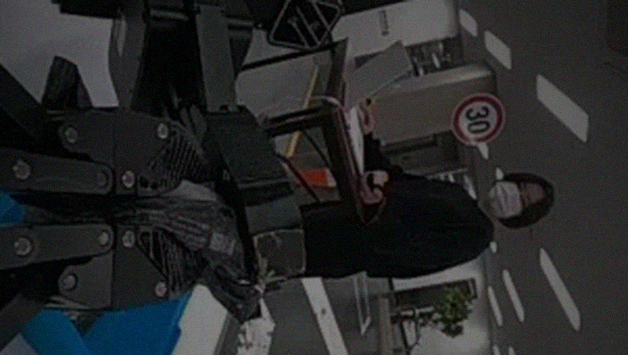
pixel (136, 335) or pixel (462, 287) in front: pixel (136, 335)
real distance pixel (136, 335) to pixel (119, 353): 2.8 centimetres
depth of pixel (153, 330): 57.9 centimetres
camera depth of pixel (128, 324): 58.0 centimetres
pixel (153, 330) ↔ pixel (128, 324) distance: 3.1 centimetres
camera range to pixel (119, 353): 55.4 centimetres
